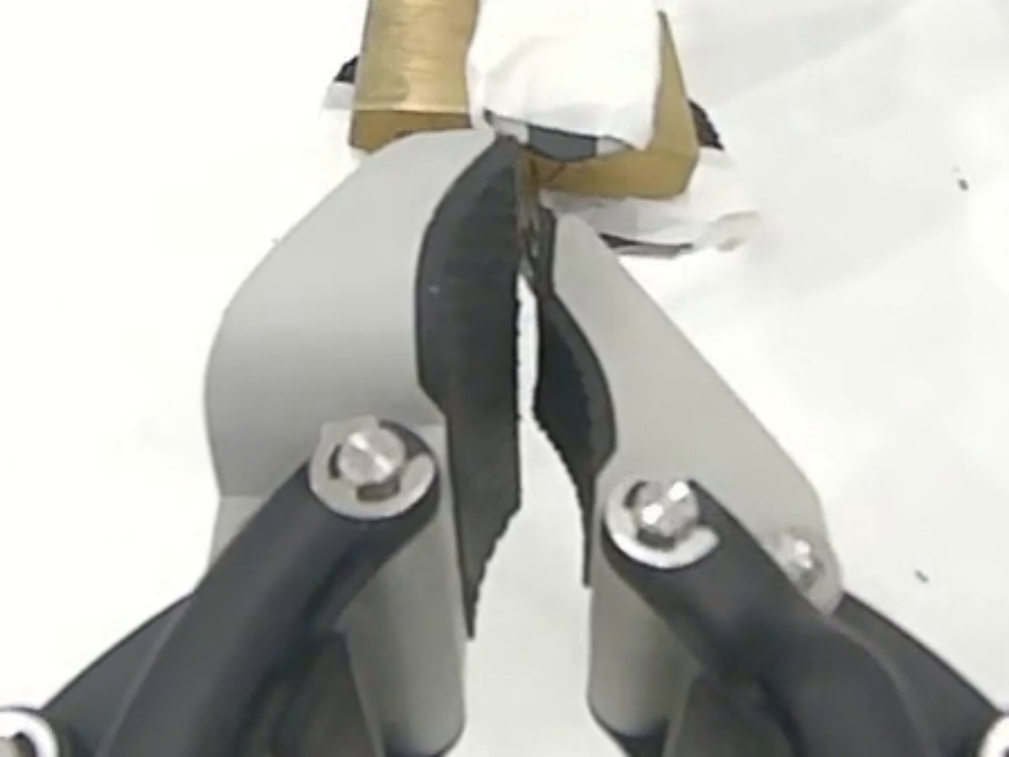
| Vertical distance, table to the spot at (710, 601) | 0.191 m. |
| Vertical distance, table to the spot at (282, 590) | 0.201 m. |
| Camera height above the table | 0.272 m. |
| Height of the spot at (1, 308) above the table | 0.000 m. |
